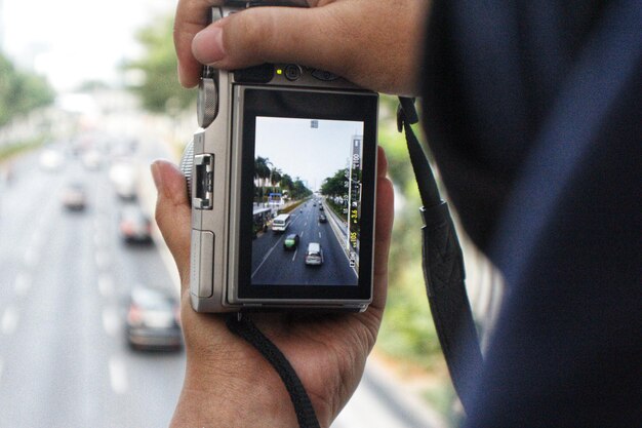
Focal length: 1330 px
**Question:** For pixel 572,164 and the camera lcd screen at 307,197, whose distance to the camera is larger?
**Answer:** camera lcd screen at 307,197

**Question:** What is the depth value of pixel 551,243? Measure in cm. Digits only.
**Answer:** 28.6

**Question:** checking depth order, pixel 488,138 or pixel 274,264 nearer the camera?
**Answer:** pixel 488,138

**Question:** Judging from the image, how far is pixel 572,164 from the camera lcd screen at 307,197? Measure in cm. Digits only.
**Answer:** 21.2

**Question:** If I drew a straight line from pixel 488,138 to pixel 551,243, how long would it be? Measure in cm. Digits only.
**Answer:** 3.1

